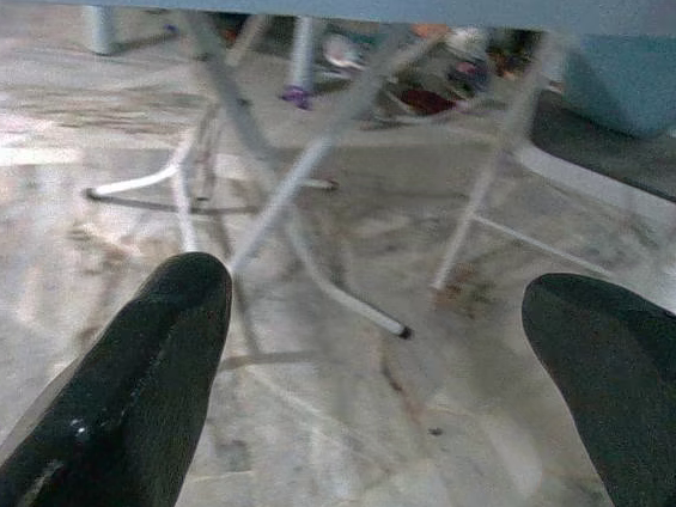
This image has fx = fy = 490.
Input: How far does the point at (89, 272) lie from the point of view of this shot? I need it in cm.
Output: 99.3 centimetres.
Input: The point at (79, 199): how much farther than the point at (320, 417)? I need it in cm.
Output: Estimated 25.5 centimetres.
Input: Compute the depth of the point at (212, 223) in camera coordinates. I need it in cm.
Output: 116.5 centimetres.
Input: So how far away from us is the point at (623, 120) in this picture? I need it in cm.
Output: Roughly 100.3 centimetres from the viewpoint.
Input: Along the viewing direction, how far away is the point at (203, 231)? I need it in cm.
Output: Close to 114.1 centimetres.
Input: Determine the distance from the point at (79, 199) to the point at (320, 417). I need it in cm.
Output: They're about 74.5 centimetres apart.
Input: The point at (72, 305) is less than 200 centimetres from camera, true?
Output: Yes.
